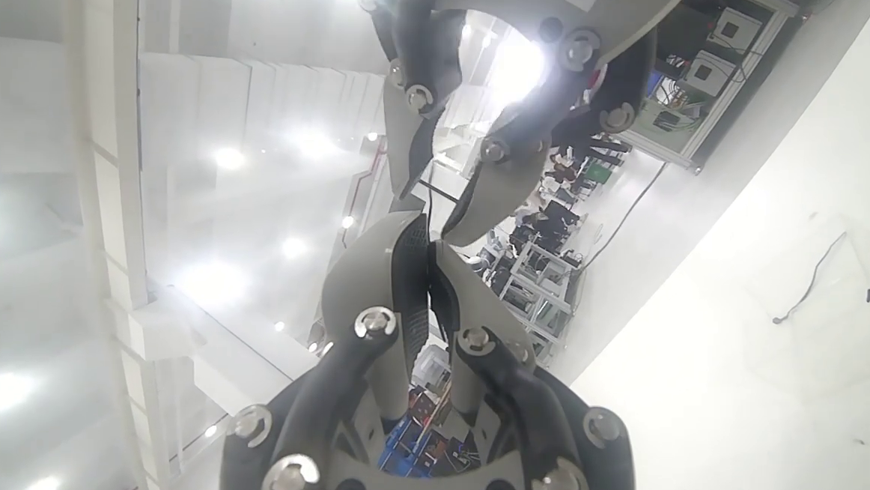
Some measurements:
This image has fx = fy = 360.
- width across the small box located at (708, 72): 0.3 meters.
